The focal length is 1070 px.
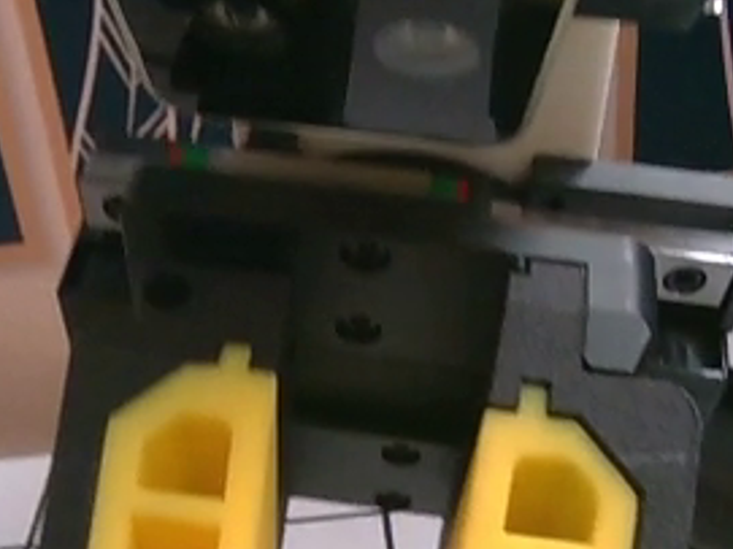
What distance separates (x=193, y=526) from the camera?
125 mm

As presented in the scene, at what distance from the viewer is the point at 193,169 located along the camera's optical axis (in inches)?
5.83

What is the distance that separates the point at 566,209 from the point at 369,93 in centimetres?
4.7

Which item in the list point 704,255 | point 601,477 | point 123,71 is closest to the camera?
point 601,477

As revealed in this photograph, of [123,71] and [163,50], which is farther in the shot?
[123,71]

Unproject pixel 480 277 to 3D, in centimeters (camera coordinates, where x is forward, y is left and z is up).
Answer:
(14.3, -1.5, -0.1)

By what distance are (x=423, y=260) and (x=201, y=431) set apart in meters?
0.037

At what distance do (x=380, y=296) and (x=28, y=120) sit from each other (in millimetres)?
564

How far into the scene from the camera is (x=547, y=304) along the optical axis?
5.38 inches

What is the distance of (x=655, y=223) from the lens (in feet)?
0.504

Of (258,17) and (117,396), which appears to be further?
(117,396)

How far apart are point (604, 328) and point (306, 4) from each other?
0.189 feet

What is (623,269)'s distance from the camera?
0.140 meters

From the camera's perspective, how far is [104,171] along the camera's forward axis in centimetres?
15.4

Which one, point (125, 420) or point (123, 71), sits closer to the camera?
point (125, 420)

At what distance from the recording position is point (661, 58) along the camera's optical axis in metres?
0.673

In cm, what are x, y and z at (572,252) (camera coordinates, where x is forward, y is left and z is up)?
(14.1, -2.7, 0.3)

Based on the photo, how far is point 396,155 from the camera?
156 millimetres

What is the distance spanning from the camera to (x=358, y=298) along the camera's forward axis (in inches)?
5.84

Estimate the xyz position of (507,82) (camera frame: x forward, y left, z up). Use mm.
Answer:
(113, -14, 19)

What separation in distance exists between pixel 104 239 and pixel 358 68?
2.60 inches

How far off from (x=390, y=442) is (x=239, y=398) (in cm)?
4.4

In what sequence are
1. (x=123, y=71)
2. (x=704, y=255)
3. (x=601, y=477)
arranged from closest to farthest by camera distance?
(x=601, y=477), (x=704, y=255), (x=123, y=71)
